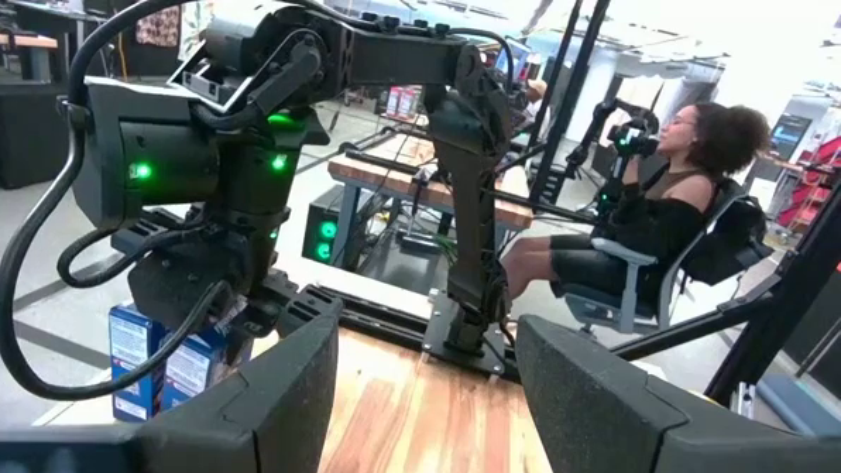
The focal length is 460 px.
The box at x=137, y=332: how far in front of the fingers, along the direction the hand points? 0.234 m
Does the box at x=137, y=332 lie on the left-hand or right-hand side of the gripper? Left
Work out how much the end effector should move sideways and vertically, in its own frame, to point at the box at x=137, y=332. Left: 0.221 m, then down: 0.131 m
